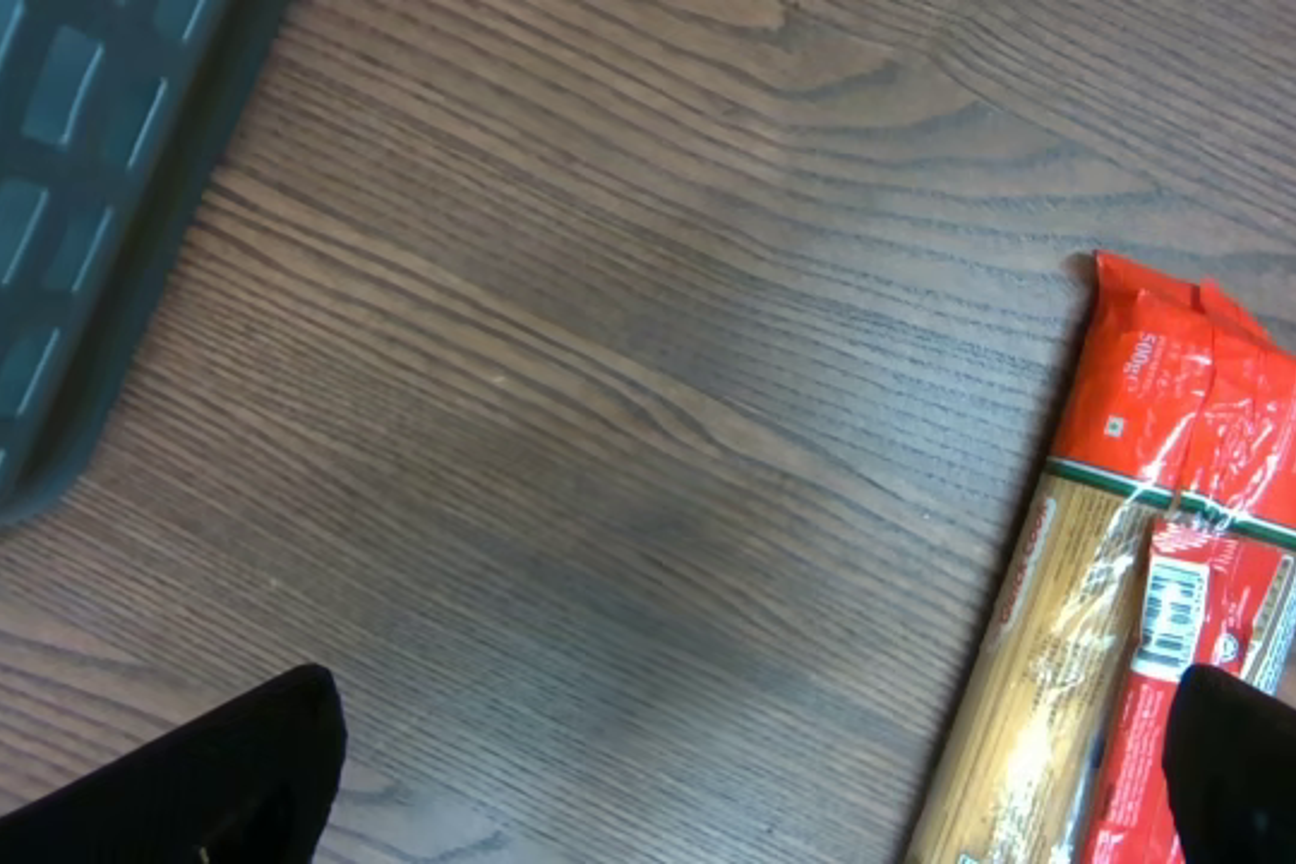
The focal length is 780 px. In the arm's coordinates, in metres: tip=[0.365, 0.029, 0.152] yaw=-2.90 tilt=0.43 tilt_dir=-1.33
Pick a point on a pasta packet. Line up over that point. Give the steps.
Pasta packet: at (1206, 435)
Spot straight below the gripper: (740, 527)
Gap right in the picture ≈ 0.129 m
Gap up in the picture ≈ 0.032 m
Picture right, in the arm's axes = (cos(yaw), sin(yaw)) = (cos(-2.90), sin(-2.90)) = (-0.971, -0.239)
Picture up, in the arm's axes = (-sin(yaw), cos(yaw)) = (0.239, -0.971)
Move = gap right · picture right + gap up · picture up = 0.129 · (-0.971, -0.239) + 0.032 · (0.239, -0.971) = (-0.118, -0.062) m
Target = tip + move = (0.365, 0.029) + (-0.118, -0.062) = (0.247, -0.033) m
Length of the move = √((-0.118)² + (-0.062)²) = 0.133 m
Lined up to begin with (within 0.02 m)? 0.133 ≥ 0.02, so no
